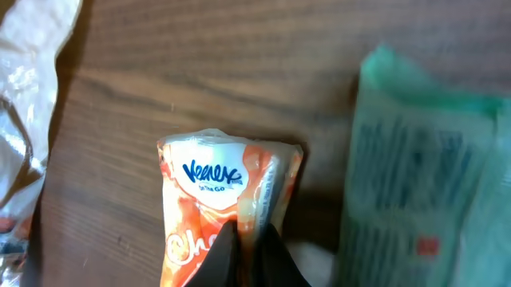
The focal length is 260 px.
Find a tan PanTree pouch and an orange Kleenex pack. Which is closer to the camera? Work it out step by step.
Tan PanTree pouch: pixel (37, 24), depth ≈ 13.3 cm
Orange Kleenex pack: pixel (229, 174), depth ≈ 8.2 cm
Depths: 8.2 < 13.3
Closer to the camera: orange Kleenex pack
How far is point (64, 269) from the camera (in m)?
0.169
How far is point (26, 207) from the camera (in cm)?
16.5
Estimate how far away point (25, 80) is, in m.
0.135
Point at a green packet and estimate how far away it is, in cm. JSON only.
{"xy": [426, 227], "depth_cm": 6.3}
